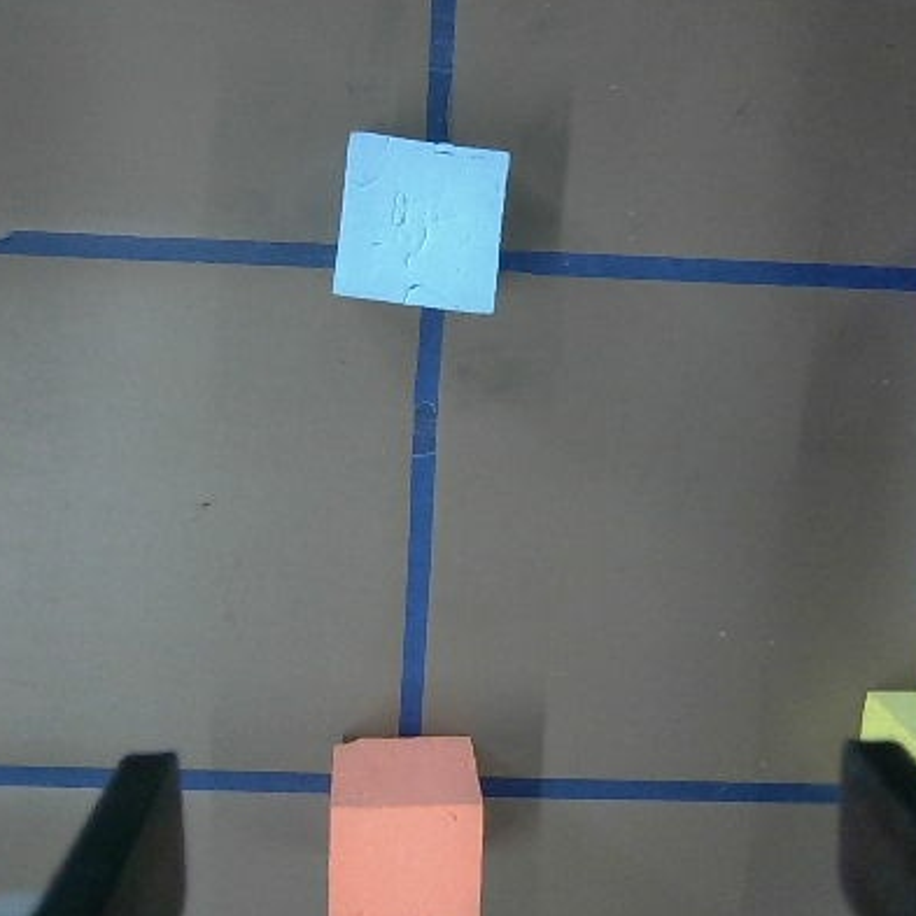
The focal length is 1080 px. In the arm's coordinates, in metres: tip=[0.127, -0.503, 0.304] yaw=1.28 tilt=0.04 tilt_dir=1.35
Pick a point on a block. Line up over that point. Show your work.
Block: at (406, 793)
Spot straight below the gripper: (428, 437)
Offset right in the picture ≈ -0.013 m
Offset up in the picture ≈ -0.141 m
Picture right, in the arm's axes = (cos(yaw), sin(yaw)) = (cos(1.28), sin(1.28)) = (0.287, 0.958)
Picture up, in the arm's axes = (-sin(yaw), cos(yaw)) = (-0.958, 0.287)
Move = offset right · picture right + offset up · picture up = -0.013 · (0.287, 0.958) + (-0.141) · (-0.958, 0.287) = (0.131, -0.053) m
New position = tip + move = (0.127, -0.503) + (0.131, -0.053) = (0.258, -0.556) m
Length of the move = √(0.131² + (-0.053)²) = 0.141 m
Already lined up (within 0.02 m)? 0.141 ≥ 0.02, so no
